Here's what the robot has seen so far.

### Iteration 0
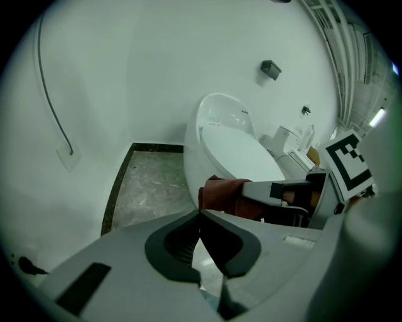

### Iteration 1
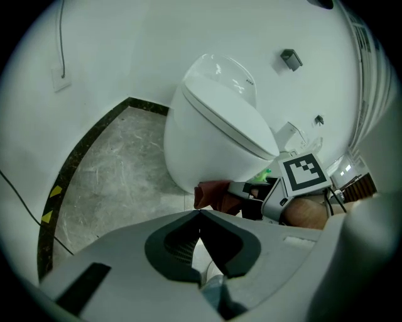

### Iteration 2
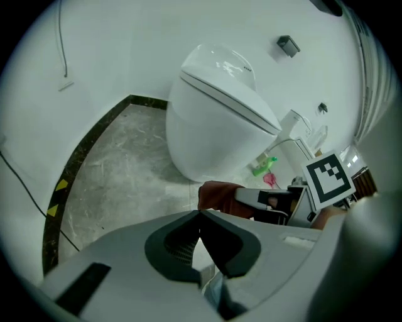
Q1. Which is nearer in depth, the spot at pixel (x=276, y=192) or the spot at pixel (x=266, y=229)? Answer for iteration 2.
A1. The spot at pixel (x=266, y=229).

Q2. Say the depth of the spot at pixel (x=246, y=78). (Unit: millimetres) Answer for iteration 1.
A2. Approximately 395 mm.

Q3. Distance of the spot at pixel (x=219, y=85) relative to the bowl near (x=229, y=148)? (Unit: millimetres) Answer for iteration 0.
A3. Approximately 649 mm.

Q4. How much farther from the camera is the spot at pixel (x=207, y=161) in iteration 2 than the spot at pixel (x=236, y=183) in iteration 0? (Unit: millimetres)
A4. 109 mm.

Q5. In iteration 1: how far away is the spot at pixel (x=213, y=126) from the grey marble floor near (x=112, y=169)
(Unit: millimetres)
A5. Approximately 518 mm.

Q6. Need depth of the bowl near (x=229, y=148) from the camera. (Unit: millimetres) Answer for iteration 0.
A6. Approximately 330 mm.

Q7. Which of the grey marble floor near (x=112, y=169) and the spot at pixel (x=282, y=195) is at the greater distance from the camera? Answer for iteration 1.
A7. The grey marble floor near (x=112, y=169).

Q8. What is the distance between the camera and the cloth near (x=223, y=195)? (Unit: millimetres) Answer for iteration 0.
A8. Approximately 155 mm.

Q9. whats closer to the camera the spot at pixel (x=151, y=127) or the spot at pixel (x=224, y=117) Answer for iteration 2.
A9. The spot at pixel (x=224, y=117).

